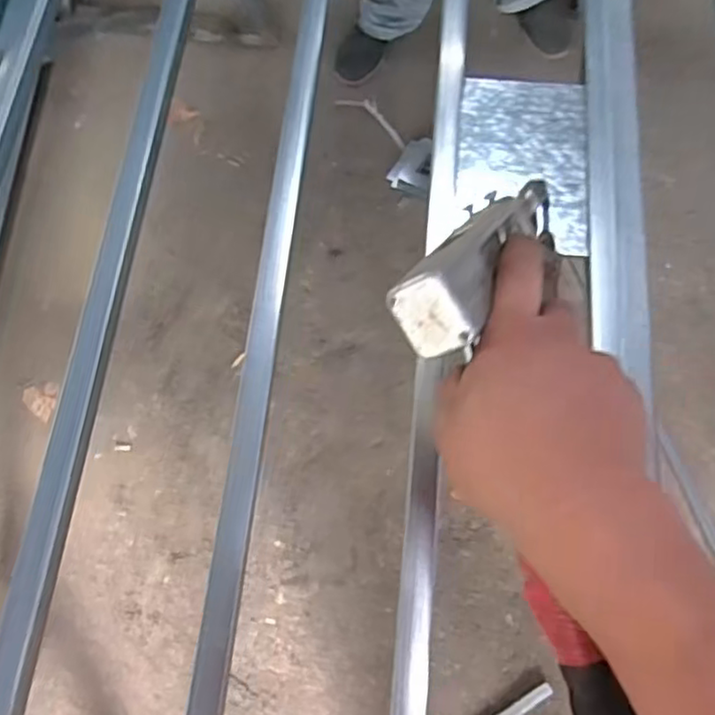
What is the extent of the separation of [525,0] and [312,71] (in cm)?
127.5

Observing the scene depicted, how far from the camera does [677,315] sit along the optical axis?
4.502 feet

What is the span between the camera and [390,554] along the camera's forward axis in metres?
1.22

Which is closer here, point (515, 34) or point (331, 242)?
point (331, 242)

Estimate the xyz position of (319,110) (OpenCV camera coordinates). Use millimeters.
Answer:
(-89, -588, 1587)

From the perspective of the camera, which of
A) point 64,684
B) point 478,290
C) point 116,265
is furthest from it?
point 64,684

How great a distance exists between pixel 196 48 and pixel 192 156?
1.025 feet

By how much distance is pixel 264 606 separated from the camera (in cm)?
121.8

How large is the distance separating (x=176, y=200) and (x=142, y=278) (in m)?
0.20

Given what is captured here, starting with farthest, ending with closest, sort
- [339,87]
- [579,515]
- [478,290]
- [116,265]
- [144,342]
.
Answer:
[339,87], [144,342], [116,265], [478,290], [579,515]

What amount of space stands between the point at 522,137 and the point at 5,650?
50.8 centimetres

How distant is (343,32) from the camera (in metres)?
1.57

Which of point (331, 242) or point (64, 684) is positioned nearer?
point (64, 684)

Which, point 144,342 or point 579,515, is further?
point 144,342

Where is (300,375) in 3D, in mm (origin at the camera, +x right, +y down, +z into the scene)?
(-118, 38, 1385)

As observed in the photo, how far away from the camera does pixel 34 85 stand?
4.762 feet

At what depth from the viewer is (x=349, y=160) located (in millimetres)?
1606

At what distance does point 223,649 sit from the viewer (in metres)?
0.40

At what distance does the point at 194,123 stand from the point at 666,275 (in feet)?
3.65

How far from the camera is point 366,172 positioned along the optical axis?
1609 mm

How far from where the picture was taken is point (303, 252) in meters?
1.49

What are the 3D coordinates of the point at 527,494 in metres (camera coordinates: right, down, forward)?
(0.069, 0.055, 0.270)

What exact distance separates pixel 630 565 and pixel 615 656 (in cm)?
3.7
